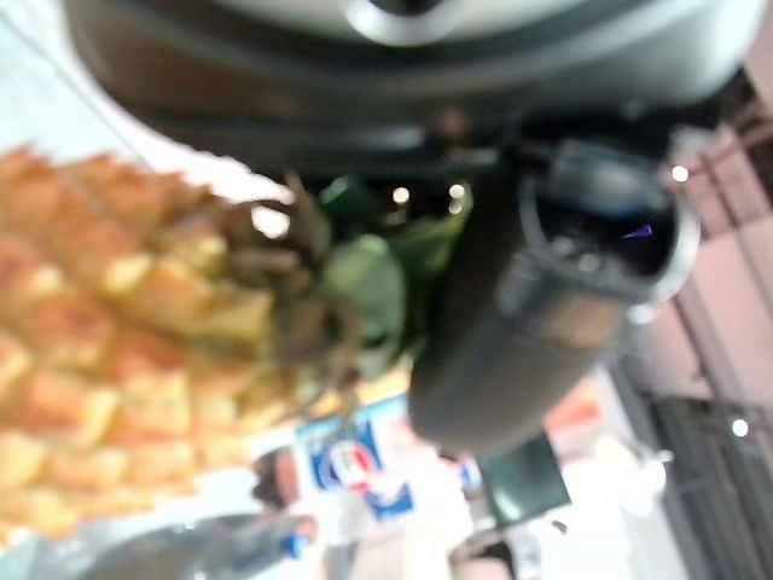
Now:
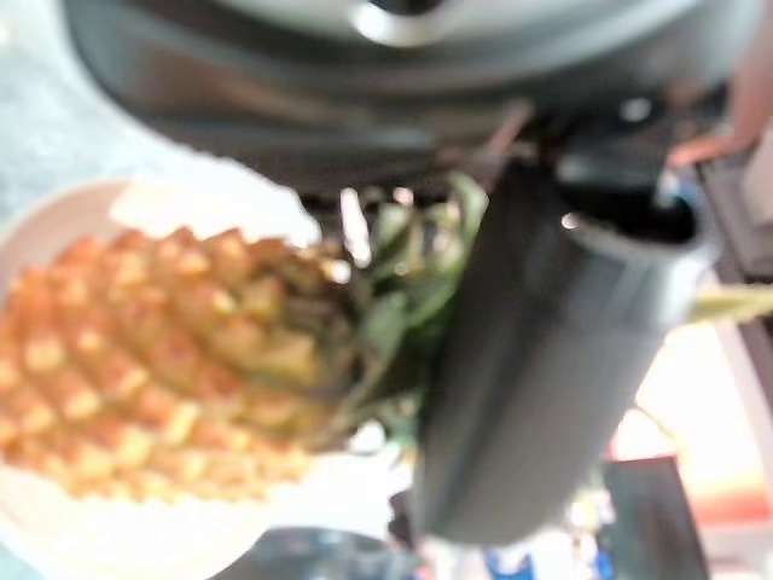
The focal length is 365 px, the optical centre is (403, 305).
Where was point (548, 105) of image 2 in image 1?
on the gripper
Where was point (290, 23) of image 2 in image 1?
on the gripper
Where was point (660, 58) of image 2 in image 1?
on the gripper
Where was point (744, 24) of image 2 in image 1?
on the gripper
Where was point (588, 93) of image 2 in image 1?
on the gripper
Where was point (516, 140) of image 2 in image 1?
on the gripper
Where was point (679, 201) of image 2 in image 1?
on the gripper
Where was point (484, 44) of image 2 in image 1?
on the gripper
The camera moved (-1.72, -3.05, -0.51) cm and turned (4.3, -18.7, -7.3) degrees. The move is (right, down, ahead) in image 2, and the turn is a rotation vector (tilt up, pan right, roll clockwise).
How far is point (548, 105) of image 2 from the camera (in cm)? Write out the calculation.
In image 1: it moves with the camera, so can't triangulate
Depth by eye ≈ 4.9 cm
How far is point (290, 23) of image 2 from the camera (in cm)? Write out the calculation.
In image 1: it moves with the camera, so can't triangulate
Depth by eye ≈ 3.9 cm
